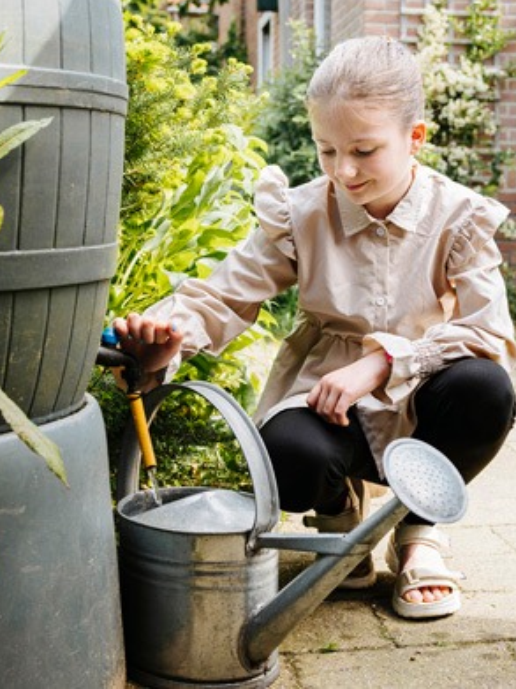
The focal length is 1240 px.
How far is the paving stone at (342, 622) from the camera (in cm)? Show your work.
Opposite edges: (281, 649), (389, 643)
Actual size ≈ 18.5 cm
Size in pixels = √((389 − 281)² + (649 − 643)²) = 108 px
Depth = focal length × actual size / size in pixels = 1240 × 18.5 / 108 = 212.4 cm
